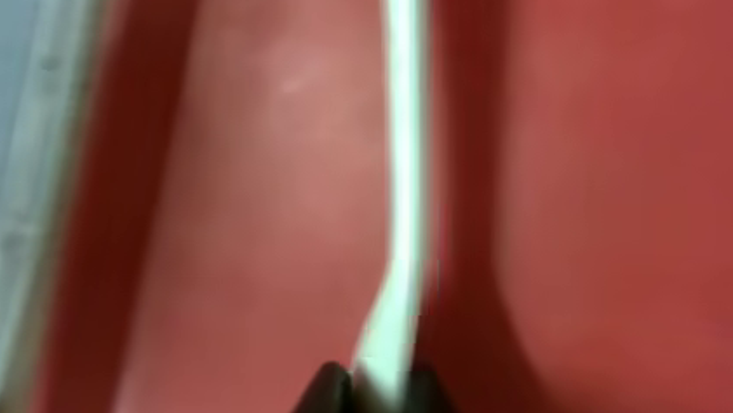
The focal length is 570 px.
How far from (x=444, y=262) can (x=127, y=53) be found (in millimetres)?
93

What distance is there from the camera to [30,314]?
16.4cm

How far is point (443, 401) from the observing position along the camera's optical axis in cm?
7.7

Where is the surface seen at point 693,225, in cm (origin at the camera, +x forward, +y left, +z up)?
(9.3, -5.5, -0.3)

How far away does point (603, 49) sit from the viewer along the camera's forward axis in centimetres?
9.9

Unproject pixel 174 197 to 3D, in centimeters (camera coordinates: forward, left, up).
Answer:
(14.2, 4.8, 0.2)

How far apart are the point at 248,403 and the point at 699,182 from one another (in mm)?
103

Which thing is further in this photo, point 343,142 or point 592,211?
point 343,142

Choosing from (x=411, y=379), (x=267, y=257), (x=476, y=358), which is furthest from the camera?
(x=267, y=257)

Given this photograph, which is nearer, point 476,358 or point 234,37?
point 476,358

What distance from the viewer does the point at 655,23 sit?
9.6 centimetres

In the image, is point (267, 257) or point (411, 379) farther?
point (267, 257)

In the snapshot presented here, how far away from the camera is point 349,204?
0.121 meters

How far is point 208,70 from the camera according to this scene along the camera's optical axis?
5.45 inches

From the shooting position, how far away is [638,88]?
9.7 centimetres

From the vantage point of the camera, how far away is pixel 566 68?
0.334 feet

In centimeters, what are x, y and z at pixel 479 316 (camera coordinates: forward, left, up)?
(10.8, -2.2, -2.1)

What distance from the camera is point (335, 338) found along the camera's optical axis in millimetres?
122

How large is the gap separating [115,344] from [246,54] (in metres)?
0.081

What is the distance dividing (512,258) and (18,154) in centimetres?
13.7

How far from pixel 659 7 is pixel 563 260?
47 millimetres

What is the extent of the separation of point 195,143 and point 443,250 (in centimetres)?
6.8

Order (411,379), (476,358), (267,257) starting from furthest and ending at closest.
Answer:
1. (267,257)
2. (476,358)
3. (411,379)
